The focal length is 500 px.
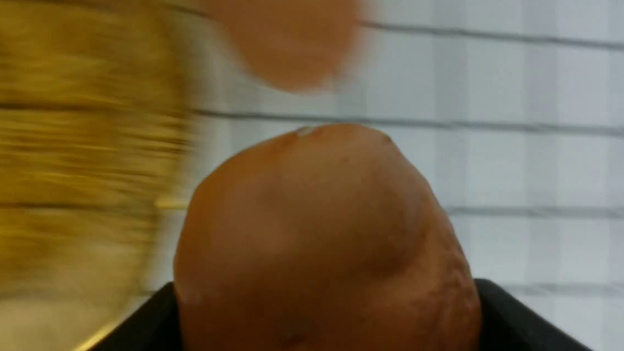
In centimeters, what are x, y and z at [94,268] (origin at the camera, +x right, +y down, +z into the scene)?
(-9.3, 4.0, 21.4)

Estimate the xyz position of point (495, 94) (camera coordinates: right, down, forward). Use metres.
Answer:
(0.091, -0.040, 0.250)

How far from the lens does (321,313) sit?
8.6 cm

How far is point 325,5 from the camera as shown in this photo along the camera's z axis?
21.8 cm

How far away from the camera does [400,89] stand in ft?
0.77

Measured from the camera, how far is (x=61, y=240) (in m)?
0.21

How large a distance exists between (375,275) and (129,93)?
6.00 inches

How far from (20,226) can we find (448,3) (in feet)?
0.69

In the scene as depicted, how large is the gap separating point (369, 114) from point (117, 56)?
110 millimetres

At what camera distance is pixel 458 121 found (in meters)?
0.25

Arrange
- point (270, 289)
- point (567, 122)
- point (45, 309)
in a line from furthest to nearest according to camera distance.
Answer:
point (567, 122) → point (45, 309) → point (270, 289)

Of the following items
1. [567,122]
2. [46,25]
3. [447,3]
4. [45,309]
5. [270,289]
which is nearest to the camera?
[270,289]

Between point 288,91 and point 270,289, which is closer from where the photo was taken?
point 270,289

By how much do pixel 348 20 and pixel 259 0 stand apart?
4.0cm

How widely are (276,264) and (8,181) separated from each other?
159 mm

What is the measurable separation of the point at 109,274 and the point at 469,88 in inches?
7.35

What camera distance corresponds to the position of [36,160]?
199 mm

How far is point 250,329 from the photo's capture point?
87mm

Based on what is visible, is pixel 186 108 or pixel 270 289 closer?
pixel 270 289

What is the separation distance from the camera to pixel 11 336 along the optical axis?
21.1 centimetres

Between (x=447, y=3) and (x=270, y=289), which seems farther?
(x=447, y=3)

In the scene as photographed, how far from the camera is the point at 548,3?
0.818 ft

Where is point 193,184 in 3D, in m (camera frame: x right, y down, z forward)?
(-0.051, 0.004, 0.217)
